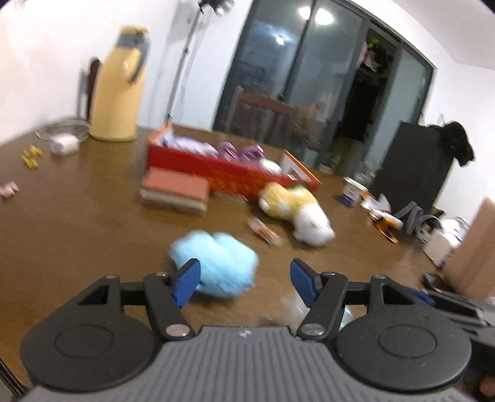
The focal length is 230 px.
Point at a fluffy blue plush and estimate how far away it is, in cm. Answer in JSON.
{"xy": [229, 264], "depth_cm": 22.0}
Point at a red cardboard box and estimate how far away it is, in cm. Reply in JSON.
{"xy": [225, 176], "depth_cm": 40.6}
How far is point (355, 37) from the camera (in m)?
1.758
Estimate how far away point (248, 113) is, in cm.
139.4
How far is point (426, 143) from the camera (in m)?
0.541
